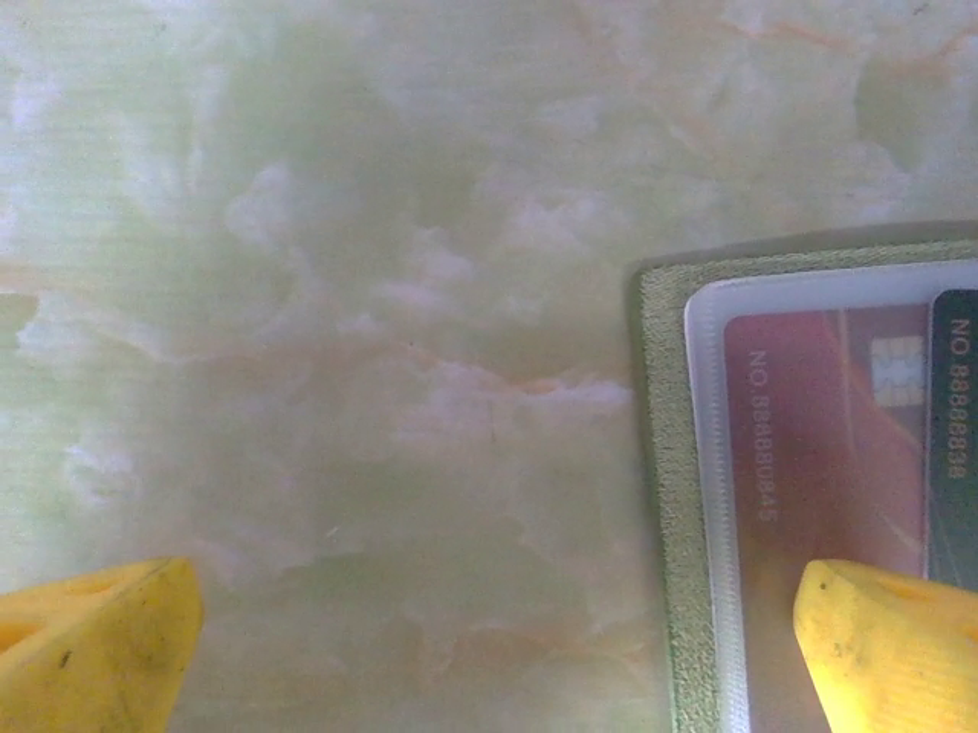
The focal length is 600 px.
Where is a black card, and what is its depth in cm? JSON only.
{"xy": [952, 439], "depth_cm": 10.1}
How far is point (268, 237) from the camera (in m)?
0.102
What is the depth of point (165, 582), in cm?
8.4
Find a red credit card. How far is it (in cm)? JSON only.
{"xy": [827, 385], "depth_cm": 10.2}
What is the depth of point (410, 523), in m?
0.102
